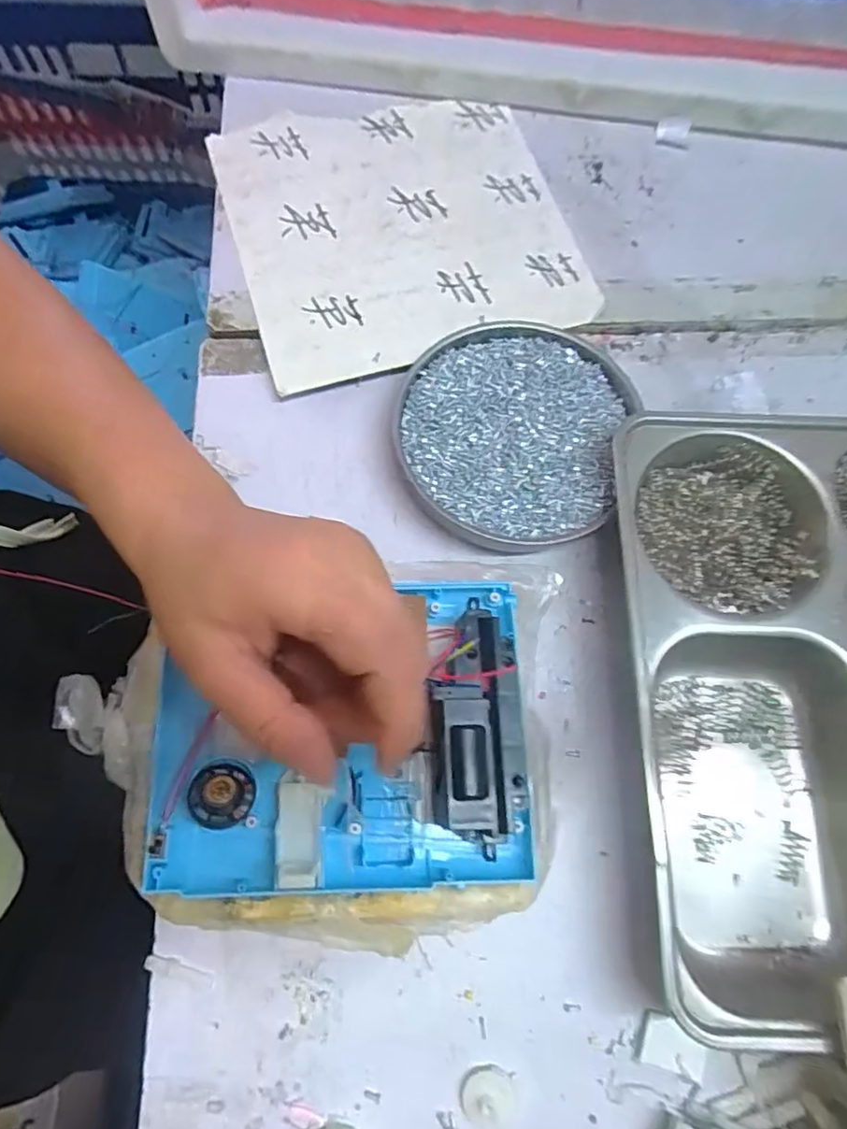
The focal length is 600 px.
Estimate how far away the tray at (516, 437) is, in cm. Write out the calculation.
Edge pixels: (394, 414), (637, 412)
Real size ≈ 13.8 cm
Apparent size = sqrt((637 - 394)^2 + (414 - 412)^2) = 243 px
Depth = focal length * real size / apparent size = 600 * 13.8 / 243 = 34.1 cm
